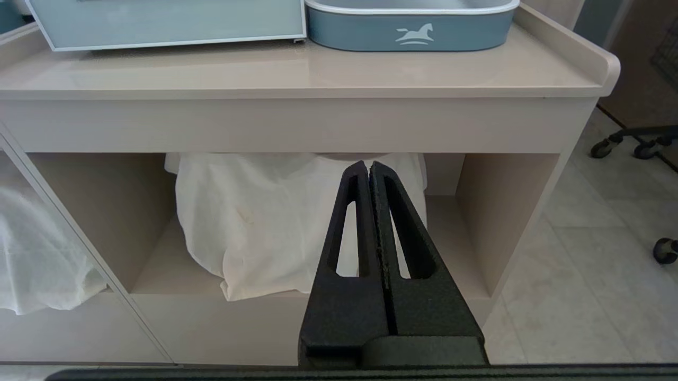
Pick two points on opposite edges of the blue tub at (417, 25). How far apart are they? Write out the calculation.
True size ~ 31.0 cm
Edge pixels: (309, 25), (510, 25)
Size in the image = 510 - 309 = 201 px
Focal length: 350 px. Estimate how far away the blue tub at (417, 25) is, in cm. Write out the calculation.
Distance from the camera = focal length * true size / size in the image = 350 * 31.0 / 201 = 54.0 cm
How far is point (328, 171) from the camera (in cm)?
65.1
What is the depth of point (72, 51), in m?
0.510
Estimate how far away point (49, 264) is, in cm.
76.8
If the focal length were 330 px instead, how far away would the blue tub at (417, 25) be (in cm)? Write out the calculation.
Distance from the camera = focal length * true size / size in the image = 330 * 31.0 / 201 = 50.9 cm
